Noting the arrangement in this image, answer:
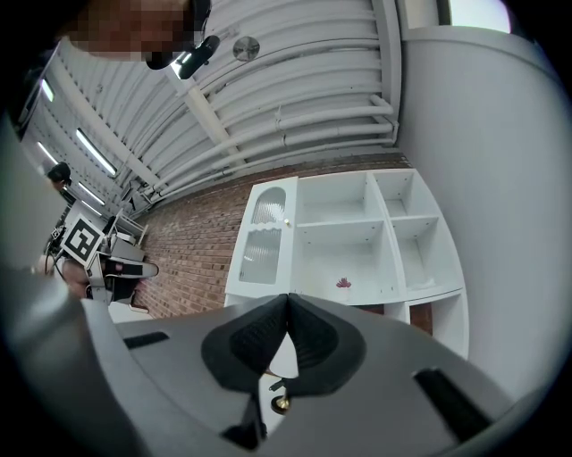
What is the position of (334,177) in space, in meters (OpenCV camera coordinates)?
(0.263, -0.291, 0.722)

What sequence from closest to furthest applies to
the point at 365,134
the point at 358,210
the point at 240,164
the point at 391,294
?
the point at 391,294, the point at 358,210, the point at 365,134, the point at 240,164

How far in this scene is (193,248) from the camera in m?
1.24

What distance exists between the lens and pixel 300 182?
77.8 centimetres

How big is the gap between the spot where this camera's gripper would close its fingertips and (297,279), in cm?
48.8

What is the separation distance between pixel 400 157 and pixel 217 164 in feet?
6.66

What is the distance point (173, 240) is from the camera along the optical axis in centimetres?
144.8

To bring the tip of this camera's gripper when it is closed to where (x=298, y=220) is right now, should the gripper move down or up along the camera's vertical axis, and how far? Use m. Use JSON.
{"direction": "up", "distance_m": 0.088}

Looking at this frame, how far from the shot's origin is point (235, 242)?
3.596 feet

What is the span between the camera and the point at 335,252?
0.73 meters

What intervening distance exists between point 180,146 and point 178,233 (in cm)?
132.0

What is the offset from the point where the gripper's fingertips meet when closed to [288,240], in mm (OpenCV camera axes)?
(6, 0, 463)

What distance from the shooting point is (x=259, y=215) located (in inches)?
27.62

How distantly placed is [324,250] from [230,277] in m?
0.52

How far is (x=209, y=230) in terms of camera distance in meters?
1.28

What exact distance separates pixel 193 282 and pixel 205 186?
1.48 m

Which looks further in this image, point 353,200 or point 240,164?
point 240,164

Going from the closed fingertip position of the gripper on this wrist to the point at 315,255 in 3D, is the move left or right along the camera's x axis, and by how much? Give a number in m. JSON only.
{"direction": "right", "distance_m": 0.159}

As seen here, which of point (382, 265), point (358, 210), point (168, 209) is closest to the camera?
point (382, 265)

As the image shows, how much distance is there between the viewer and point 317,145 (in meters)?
1.24

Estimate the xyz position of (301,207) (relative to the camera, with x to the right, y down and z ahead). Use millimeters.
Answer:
(78, -122, 791)

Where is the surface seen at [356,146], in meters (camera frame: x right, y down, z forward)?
(0.732, -0.882, 1.246)

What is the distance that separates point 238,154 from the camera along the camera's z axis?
1316mm

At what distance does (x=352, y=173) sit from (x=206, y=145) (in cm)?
197.2

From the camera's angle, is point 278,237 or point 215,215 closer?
point 278,237

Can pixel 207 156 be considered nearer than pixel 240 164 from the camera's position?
Yes

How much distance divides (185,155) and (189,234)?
4.398ft
